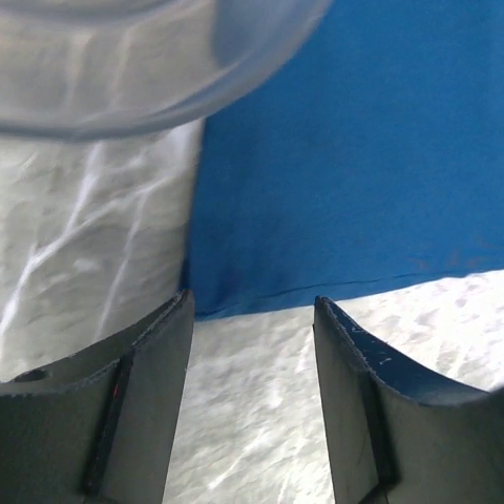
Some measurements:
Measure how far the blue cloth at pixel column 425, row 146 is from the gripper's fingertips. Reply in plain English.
Right now, the blue cloth at pixel column 425, row 146 is 127 millimetres from the gripper tips.
